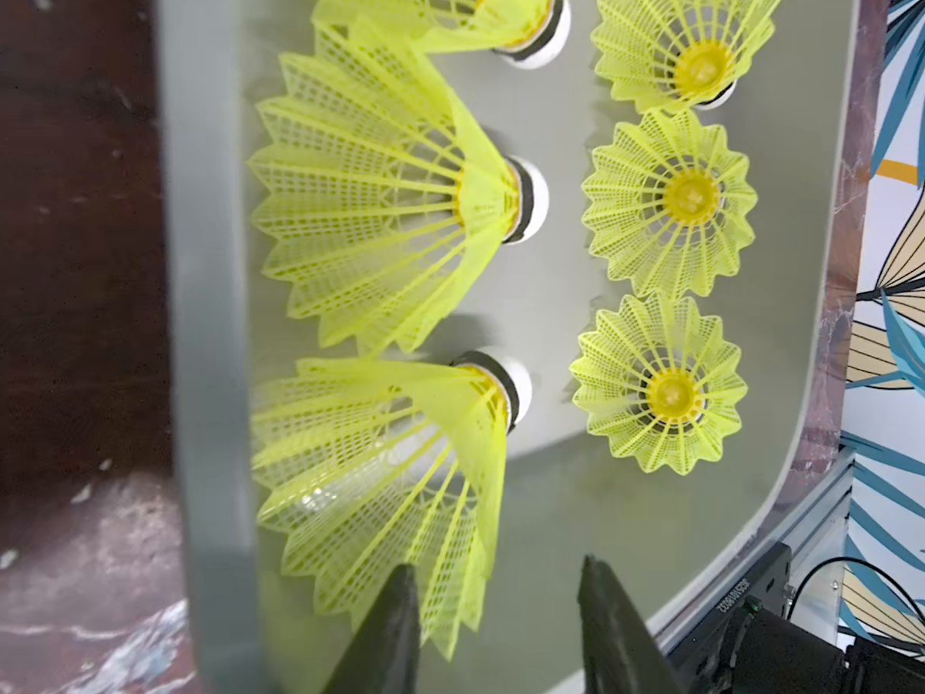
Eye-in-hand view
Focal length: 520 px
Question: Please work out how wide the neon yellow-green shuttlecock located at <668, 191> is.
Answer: 0.06 m

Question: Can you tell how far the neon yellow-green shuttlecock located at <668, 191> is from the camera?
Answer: 0.22 m

